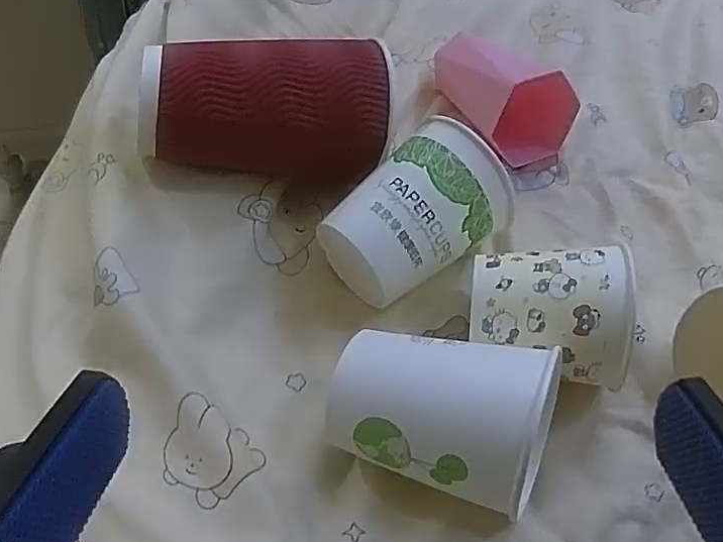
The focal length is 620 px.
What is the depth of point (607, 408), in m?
0.28
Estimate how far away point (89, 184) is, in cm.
29.1
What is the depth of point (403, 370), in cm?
22.3
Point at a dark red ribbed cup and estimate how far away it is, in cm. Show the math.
Location: (304, 111)
Edge pixels: (139, 111), (390, 111)
Span in pixels = 390 - 139 = 251 px
Actual span ≈ 12.7 cm
Distance = focal length × actual span / span in pixels = 620 × 12.7 / 251 = 31.4 cm
